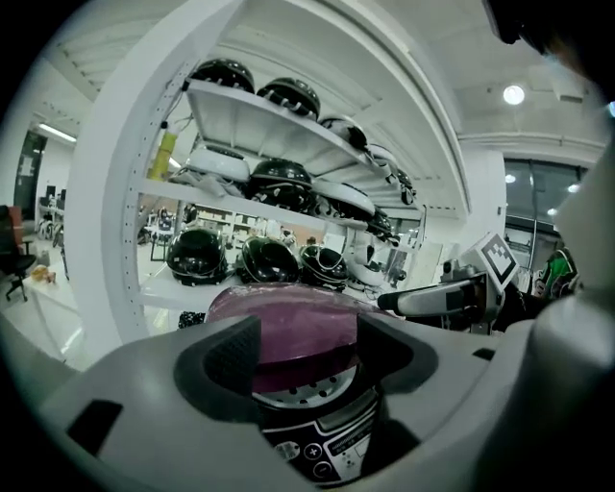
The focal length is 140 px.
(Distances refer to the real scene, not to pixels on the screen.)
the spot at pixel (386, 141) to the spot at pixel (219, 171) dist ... 88.4in
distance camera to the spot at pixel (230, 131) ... 25.7in
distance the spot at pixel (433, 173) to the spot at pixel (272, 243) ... 116.3in
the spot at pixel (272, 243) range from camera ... 31.5in
